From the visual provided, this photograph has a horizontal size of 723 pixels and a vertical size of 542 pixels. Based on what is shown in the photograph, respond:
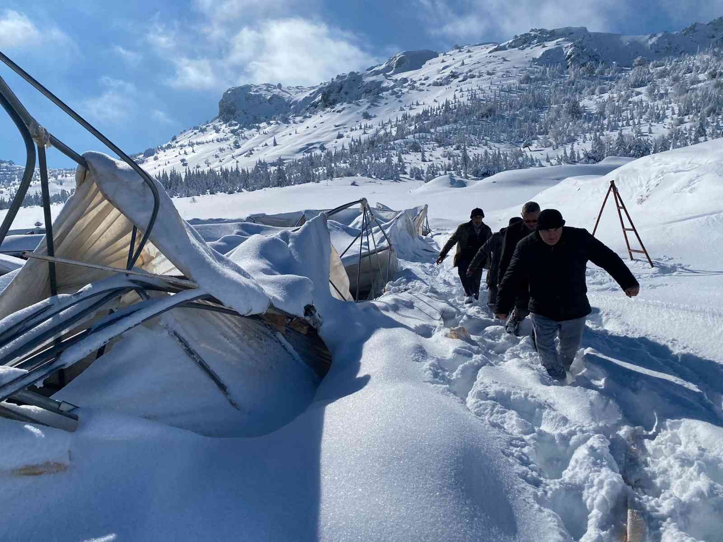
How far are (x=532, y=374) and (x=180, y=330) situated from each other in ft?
8.75

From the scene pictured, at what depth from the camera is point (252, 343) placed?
3350mm

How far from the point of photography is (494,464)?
7.09 feet

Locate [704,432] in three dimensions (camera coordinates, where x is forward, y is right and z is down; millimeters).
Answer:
(2484, 2024, 950)

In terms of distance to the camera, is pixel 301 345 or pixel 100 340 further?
pixel 301 345

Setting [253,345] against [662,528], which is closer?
[662,528]

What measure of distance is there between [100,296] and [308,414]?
1.37 m

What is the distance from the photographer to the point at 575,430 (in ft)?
8.30

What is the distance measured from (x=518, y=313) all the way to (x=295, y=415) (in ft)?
8.34

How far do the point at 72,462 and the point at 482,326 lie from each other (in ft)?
13.2

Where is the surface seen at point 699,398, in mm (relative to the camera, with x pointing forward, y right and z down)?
(2977, 2387, 899)

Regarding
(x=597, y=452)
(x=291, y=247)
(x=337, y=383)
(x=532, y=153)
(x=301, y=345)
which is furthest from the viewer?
(x=532, y=153)

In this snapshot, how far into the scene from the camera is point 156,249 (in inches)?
130

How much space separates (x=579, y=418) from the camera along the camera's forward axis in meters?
2.67

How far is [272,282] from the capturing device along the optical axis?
12.5 feet

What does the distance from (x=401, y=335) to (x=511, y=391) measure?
3.98 ft

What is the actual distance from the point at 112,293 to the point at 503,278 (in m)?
2.97

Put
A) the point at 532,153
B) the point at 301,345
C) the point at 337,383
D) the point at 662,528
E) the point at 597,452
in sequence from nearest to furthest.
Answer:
the point at 662,528 → the point at 597,452 → the point at 337,383 → the point at 301,345 → the point at 532,153

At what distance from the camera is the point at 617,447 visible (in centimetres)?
247

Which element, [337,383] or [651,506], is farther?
[337,383]

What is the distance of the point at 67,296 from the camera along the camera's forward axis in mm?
2232

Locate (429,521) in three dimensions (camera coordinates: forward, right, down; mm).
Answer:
(1759, 286, 1048)

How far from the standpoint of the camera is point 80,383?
2.29 meters
